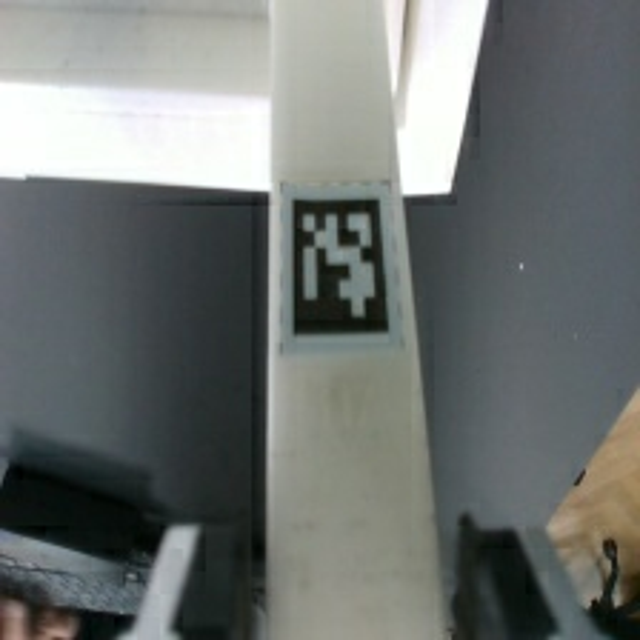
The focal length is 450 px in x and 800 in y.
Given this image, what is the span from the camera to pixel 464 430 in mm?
333

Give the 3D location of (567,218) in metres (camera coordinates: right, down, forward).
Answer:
(0.121, -0.027, 0.225)

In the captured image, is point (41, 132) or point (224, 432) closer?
point (41, 132)

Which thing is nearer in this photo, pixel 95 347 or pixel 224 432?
pixel 95 347

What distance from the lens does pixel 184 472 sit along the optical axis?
0.39 m

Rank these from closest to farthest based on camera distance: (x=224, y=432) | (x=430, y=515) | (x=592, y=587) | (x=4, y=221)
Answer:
(x=430, y=515), (x=4, y=221), (x=224, y=432), (x=592, y=587)

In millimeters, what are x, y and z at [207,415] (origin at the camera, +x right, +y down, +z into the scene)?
(-89, 43, 342)

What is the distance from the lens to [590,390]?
299mm

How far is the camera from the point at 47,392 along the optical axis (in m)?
0.33

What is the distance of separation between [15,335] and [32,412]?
0.214 ft

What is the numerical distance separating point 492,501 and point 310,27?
33.9 cm

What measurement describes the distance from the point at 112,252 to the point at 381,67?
7.66 inches

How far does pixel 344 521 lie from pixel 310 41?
7.3cm

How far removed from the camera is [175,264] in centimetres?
25.6

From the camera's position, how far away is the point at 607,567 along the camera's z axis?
2535 mm

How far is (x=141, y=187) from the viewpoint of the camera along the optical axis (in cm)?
22.8

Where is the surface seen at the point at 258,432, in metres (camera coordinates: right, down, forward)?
(-0.051, 0.052, 0.351)

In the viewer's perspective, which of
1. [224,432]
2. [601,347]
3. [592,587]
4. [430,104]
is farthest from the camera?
[592,587]

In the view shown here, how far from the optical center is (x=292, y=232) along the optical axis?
99mm

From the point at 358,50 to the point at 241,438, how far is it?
27.1 centimetres

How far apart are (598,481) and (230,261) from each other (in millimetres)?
2255

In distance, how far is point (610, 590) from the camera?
98.61 inches
